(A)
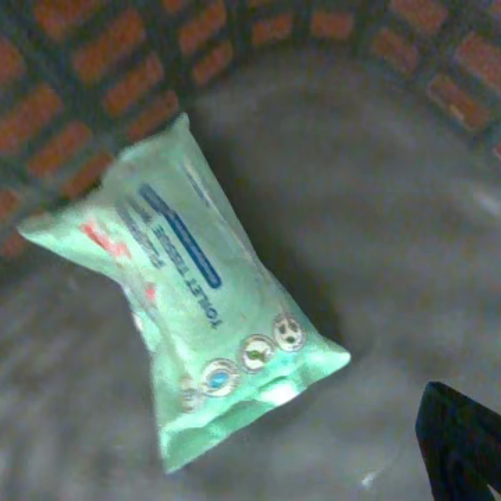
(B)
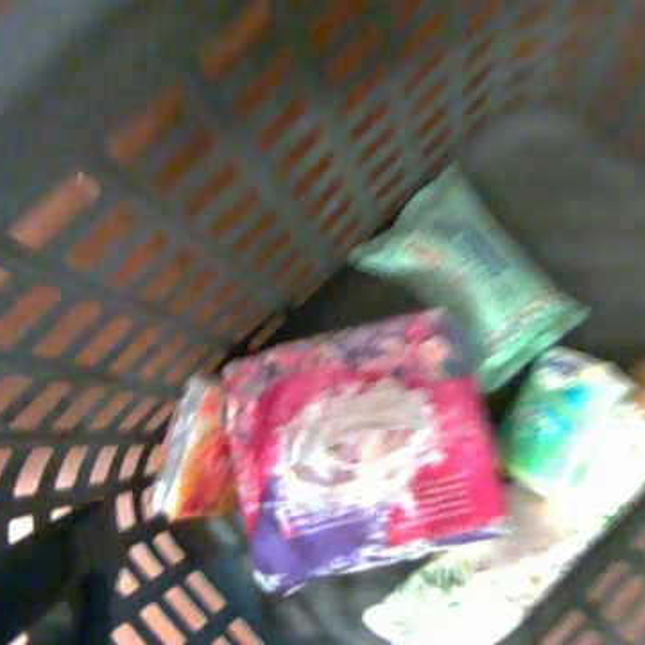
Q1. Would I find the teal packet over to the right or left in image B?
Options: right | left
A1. right

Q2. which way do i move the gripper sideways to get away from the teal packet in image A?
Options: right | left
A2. right

